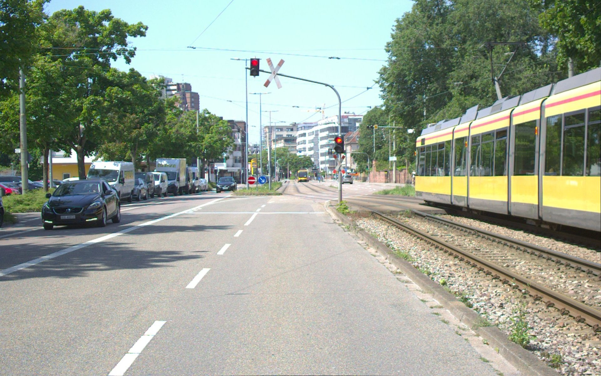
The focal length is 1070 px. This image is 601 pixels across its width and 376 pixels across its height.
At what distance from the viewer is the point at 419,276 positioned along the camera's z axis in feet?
50.1

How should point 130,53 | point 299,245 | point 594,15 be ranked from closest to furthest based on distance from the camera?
point 299,245
point 594,15
point 130,53

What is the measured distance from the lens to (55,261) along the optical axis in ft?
60.1

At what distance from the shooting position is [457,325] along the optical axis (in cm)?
1075

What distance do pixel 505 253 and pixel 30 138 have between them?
1954 inches

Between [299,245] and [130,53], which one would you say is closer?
[299,245]

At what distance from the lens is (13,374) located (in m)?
8.05

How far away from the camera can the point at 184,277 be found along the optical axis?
1559 cm

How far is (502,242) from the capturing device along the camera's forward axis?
23677mm

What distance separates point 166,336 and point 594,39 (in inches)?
1184

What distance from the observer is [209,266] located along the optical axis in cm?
1735

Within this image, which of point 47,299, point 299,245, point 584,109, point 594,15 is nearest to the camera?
point 47,299

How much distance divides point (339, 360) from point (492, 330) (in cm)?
181

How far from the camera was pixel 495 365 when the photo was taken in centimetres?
849

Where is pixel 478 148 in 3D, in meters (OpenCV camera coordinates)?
(5.60, -1.09, 33.47)

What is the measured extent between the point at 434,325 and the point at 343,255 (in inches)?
361

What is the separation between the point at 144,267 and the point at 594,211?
28.1 feet

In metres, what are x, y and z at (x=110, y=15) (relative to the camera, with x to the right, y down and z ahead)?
(-11.45, -10.16, 65.27)

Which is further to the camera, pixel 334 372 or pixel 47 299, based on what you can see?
pixel 47 299

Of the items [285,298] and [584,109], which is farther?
[584,109]

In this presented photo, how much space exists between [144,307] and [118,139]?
67309 millimetres

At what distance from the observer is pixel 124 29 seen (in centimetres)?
6543

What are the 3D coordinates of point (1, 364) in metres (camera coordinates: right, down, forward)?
(-2.36, 1.42, 8.50)
